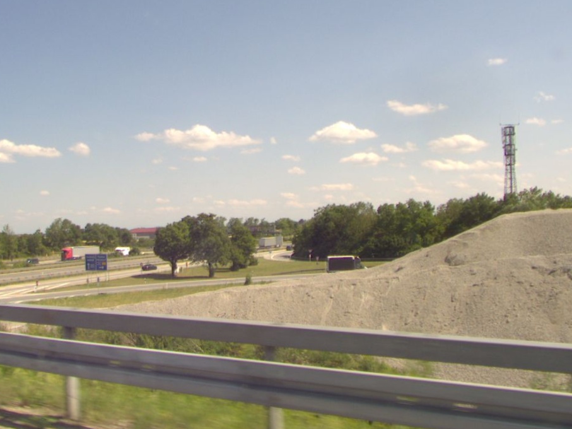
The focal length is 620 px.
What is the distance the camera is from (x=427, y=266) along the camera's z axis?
4557 cm

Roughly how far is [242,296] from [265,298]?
1877 millimetres

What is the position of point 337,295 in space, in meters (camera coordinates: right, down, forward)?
(2.99, 4.84, 39.60)

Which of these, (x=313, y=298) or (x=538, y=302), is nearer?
(x=538, y=302)

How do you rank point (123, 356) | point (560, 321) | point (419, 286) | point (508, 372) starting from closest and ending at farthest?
point (508, 372)
point (560, 321)
point (123, 356)
point (419, 286)

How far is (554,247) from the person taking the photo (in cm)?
4279

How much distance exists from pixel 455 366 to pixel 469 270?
753cm

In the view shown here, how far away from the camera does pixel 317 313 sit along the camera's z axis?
127 feet

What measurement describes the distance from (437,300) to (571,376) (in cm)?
820

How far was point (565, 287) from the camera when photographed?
1345 inches

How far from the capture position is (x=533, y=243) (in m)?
43.8

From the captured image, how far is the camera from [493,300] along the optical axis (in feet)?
114

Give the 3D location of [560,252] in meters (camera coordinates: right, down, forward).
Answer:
(16.49, 2.34, 42.39)

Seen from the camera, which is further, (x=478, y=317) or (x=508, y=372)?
(x=478, y=317)

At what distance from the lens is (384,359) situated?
108 feet

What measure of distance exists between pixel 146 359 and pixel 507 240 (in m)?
25.3

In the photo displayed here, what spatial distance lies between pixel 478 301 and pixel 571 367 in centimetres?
594

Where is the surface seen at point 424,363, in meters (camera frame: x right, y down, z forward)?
(6.56, 7.09, 32.23)

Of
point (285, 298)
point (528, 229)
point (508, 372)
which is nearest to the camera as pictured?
point (508, 372)

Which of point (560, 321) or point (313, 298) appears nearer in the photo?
point (560, 321)

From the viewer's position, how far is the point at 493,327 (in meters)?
33.2

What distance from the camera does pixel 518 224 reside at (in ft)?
151

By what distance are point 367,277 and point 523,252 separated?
10654 mm
